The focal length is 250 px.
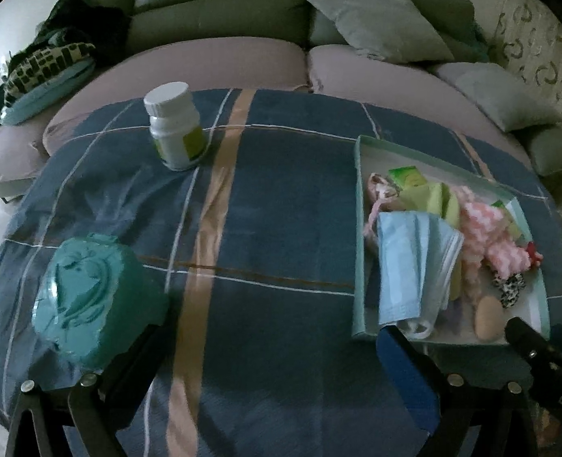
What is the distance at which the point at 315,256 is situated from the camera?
21.5 centimetres

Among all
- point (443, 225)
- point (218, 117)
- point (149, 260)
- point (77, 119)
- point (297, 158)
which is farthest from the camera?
point (77, 119)

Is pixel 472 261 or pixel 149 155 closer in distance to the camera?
pixel 472 261

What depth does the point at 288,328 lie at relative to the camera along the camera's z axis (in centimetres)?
17.8

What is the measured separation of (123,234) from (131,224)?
0.046ft

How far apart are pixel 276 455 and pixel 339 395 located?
0.212ft

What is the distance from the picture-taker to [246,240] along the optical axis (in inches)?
8.66

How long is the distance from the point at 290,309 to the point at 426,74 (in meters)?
0.83

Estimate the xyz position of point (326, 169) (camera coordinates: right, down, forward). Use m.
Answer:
(0.051, -0.067, 0.274)

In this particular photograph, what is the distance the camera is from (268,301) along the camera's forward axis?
0.622 ft

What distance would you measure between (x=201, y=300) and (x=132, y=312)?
0.239 ft

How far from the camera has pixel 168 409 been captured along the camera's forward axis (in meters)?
0.13

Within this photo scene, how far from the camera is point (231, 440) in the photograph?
12.3cm

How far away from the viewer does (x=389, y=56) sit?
1.871 feet

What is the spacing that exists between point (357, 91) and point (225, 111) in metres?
0.29

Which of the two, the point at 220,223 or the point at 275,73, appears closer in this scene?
the point at 220,223

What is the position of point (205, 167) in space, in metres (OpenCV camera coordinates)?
(-0.085, -0.072, 0.270)

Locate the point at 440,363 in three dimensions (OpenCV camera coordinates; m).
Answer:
(0.144, 0.113, 0.162)

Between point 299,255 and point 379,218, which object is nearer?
point 379,218

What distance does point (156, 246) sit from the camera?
0.21m

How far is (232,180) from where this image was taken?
0.850ft

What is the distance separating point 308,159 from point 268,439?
0.28 metres

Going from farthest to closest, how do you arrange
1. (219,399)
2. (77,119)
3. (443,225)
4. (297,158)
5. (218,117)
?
(77,119) > (218,117) > (297,158) > (443,225) > (219,399)
